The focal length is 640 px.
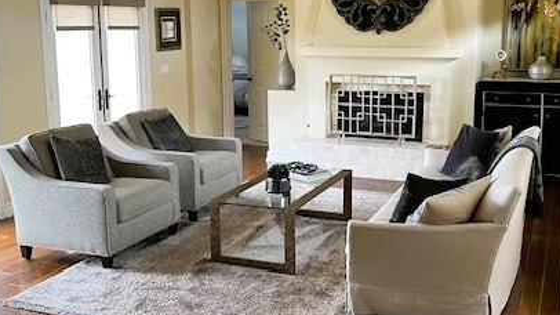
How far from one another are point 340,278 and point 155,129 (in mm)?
2467

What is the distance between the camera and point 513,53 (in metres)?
7.25

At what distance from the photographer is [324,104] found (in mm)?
7572

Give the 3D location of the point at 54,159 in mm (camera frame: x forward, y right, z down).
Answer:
(4850, -1661, 12)

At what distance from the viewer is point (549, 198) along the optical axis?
6.18m

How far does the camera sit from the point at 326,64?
7.47 m

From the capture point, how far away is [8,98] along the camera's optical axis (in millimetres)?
5959

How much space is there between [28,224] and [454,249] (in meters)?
3.07

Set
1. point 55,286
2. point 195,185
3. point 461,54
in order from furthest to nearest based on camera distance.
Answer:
point 461,54 > point 195,185 > point 55,286

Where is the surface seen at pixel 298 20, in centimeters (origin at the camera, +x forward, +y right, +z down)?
(763, 23, -165)

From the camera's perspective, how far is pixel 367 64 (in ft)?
23.8

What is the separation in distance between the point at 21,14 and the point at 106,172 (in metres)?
1.97

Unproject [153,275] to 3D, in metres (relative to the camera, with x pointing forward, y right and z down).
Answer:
(4.41, -0.85, 0.79)

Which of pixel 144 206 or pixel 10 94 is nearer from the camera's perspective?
pixel 144 206

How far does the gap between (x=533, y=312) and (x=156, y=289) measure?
7.67 feet

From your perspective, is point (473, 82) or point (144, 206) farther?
point (473, 82)

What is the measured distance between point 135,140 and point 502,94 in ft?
12.6

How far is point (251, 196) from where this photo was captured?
4.72 metres

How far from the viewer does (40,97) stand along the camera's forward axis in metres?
6.31

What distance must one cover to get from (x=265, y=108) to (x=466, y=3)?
141 inches

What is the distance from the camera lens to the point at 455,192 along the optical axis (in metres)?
3.50

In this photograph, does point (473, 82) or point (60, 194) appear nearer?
point (60, 194)

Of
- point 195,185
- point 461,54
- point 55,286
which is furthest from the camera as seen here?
point 461,54
